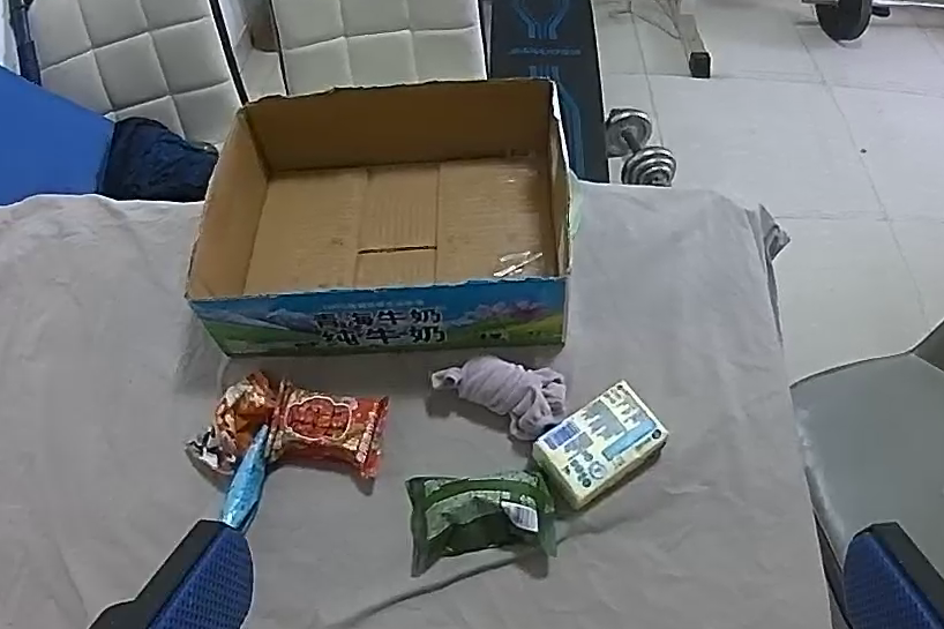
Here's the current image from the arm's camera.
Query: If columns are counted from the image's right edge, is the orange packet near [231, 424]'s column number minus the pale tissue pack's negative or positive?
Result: positive
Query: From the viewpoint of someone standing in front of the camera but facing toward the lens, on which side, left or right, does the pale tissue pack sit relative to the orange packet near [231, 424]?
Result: left
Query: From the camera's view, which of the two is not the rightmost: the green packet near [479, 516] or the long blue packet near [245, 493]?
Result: the long blue packet
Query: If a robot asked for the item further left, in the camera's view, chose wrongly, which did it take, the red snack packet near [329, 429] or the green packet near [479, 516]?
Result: the green packet
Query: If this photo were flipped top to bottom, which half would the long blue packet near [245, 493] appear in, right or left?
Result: left
